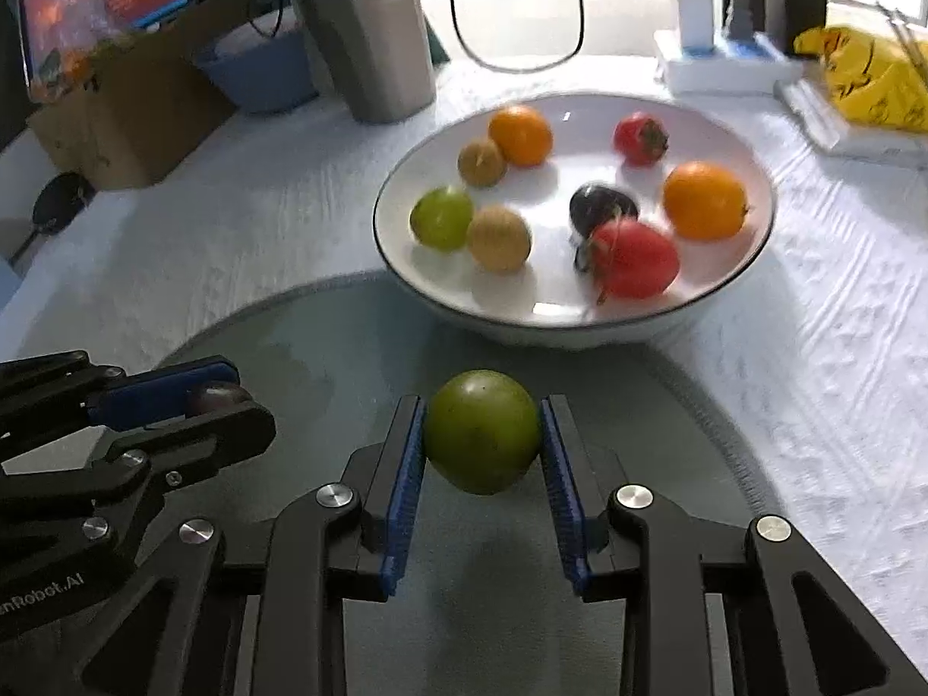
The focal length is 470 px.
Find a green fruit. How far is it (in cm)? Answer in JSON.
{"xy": [481, 420], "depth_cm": 10.6}
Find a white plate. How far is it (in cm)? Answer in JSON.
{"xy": [540, 304], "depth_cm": 17.7}
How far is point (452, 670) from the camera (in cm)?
9.9
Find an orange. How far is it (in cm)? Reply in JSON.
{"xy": [705, 198], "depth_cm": 16.7}
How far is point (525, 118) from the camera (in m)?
0.233
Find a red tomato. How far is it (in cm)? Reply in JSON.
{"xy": [641, 136], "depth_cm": 21.4}
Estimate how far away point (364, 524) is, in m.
0.073
